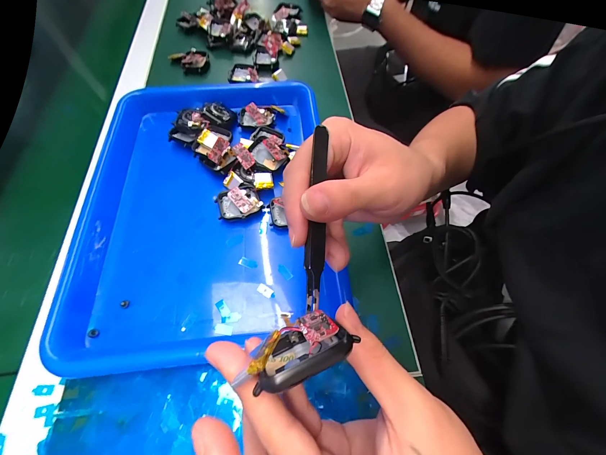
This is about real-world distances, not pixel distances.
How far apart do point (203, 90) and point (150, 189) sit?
0.504 ft

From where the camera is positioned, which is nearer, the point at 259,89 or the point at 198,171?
the point at 198,171

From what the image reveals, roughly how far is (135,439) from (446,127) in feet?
1.320

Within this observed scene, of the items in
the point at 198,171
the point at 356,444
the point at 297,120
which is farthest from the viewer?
the point at 297,120

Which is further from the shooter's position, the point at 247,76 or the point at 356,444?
the point at 247,76

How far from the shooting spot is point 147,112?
1.194 feet

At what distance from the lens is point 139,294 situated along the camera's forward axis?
0.258m

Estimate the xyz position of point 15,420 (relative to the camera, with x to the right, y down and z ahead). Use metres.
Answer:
(-0.226, 0.152, 0.215)

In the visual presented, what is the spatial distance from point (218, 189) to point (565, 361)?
0.372 m

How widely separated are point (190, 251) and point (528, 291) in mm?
341

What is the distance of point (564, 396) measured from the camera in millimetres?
240

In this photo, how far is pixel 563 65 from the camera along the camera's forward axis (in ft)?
0.774

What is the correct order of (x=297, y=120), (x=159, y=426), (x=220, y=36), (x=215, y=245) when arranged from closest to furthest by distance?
1. (x=159, y=426)
2. (x=215, y=245)
3. (x=297, y=120)
4. (x=220, y=36)

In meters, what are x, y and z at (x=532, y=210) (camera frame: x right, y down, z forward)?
(0.213, -0.016, 0.254)

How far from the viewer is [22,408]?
219mm

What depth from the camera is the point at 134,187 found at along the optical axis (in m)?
0.314

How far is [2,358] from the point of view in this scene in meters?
0.241

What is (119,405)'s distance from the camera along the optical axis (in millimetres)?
221

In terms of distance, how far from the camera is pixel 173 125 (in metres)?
0.336

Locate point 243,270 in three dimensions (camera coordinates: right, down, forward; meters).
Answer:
(-0.059, 0.042, 0.268)

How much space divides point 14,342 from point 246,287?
0.212m

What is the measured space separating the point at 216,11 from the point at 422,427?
610 mm
